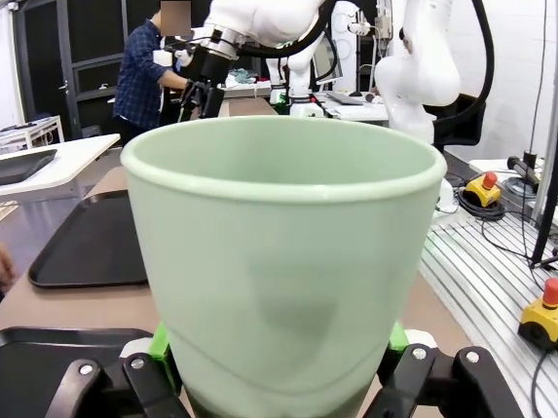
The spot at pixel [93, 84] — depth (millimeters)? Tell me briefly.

Approximately 3974 mm.

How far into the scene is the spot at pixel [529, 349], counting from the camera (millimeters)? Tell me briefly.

Close to 436 mm.

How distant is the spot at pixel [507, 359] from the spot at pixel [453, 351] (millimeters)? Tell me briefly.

234 mm or so.

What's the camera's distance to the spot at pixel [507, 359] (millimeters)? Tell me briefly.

Somewhere near 431 mm.

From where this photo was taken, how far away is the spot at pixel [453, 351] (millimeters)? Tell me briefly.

About 308 mm.

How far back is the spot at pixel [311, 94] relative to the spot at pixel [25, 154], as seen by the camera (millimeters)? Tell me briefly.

Approximately 659 mm.

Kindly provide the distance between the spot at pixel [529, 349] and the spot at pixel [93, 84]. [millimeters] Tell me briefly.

It comes to 4899 mm.

